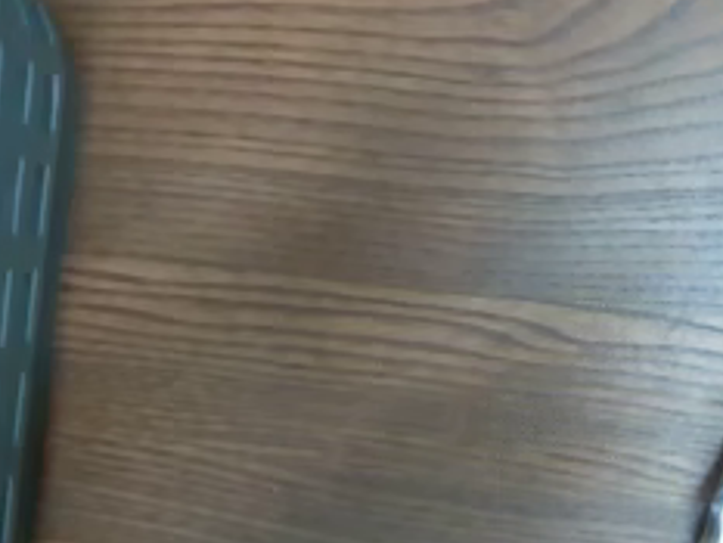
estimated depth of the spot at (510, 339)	0.38 meters
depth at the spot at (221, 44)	0.40 meters
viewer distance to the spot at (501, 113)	0.38 meters
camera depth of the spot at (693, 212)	0.36 meters
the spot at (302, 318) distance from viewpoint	0.39 meters
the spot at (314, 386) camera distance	0.39 meters
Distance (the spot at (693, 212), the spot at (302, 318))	0.15 meters
